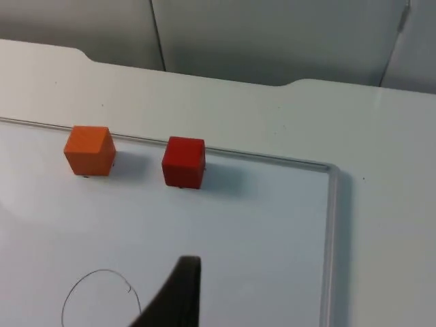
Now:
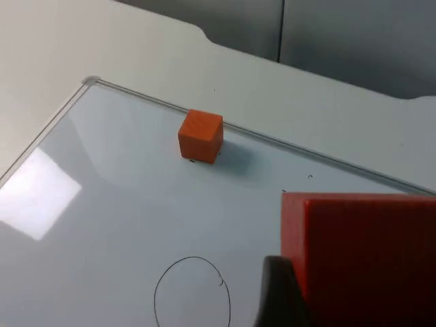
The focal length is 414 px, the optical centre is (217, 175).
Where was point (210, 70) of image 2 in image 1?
[94, 87]
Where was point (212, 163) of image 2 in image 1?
[106, 175]
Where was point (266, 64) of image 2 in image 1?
[149, 73]
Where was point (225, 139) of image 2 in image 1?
[118, 150]
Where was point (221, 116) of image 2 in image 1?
[106, 128]
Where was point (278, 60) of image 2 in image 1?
[163, 68]
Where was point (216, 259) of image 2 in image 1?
[122, 267]
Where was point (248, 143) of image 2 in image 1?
[141, 149]
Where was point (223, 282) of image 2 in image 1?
[131, 288]
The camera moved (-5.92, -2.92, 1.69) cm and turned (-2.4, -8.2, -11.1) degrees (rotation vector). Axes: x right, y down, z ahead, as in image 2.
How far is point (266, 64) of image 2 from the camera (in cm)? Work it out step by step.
Same point in image 1: (149, 73)
Lens distortion: small
Without the rotation = (149, 73) rotated by (2.4, 8.2, 11.1) degrees = (231, 50)
Parallax in x = 231 - 266 = -35 px
Pixels from centre = 231 - 217 = 14 px
Depth = (focal length × move right - pixels from centre × move ahead) / parallax = (414 × (-5.92) - 14 × 1.69) / (-35) = (-2450.88 - 23.66) / (-35) = -2474.54 / (-35) = 70.7 cm
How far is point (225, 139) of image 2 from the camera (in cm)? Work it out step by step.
Same point in image 1: (118, 150)
Lens distortion: small
Without the rotation = (118, 150) rotated by (2.4, 8.2, 11.1) degrees = (186, 121)
Parallax in x = 186 - 225 = -39 px
Pixels from centre = 186 - 217 = -31 px
Depth = (focal length × move right - pixels from centre × move ahead) / parallax = (414 × (-5.92) - (-31) × 1.69) / (-39) = (-2450.88 - (-52.39)) / (-39) = -2398.49 / (-39) = 61.5 cm
